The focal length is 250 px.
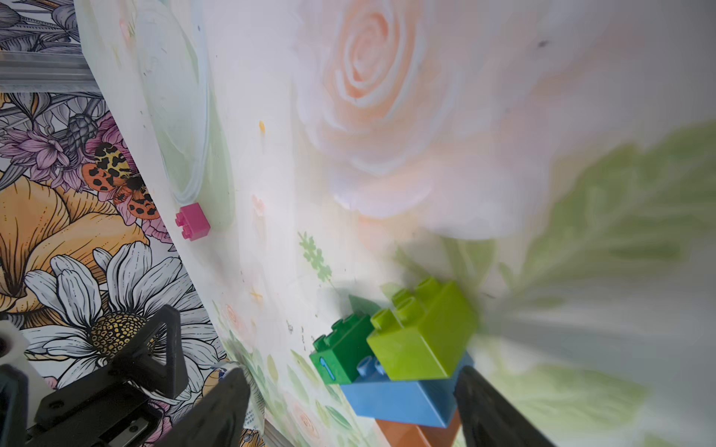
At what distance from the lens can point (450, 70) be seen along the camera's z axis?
0.083 meters

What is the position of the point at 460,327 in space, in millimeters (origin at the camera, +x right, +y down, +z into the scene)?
(45, 36, 103)

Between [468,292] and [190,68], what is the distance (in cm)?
25.3

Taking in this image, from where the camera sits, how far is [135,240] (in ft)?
1.680

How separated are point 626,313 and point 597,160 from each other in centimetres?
4.5

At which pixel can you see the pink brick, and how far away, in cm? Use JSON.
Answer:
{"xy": [193, 221], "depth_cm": 30.2}

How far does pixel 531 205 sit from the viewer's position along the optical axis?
82 mm

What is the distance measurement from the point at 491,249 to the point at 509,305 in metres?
0.023

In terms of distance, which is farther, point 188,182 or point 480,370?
point 188,182

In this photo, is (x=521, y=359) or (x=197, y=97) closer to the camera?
(x=521, y=359)

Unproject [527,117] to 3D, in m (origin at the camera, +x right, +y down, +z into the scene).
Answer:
(0.052, -0.032, 0.074)

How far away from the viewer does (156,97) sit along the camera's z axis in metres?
0.278

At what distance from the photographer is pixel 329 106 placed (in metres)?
0.122

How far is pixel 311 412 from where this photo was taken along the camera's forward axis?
1.052 ft

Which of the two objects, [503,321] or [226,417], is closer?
[226,417]

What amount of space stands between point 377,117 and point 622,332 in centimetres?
10.9

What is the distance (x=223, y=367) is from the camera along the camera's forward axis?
0.585 metres

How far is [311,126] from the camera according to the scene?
13.5 centimetres
